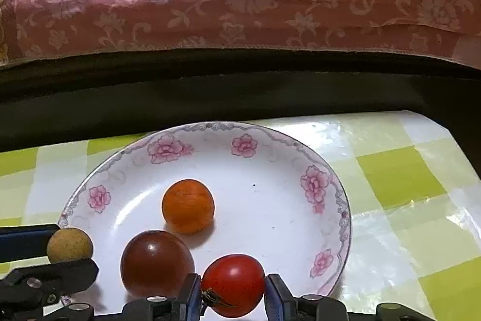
1. Teleop here, how wide is the small orange at 188,205 so I can set the jaws?
1.3 in
2. Tell me how far it is between the red cherry tomato at 234,281 and the small orange at 188,205.
3.7 in
3. What is the depth value of the white flowered plate at 280,200?
9.3 in
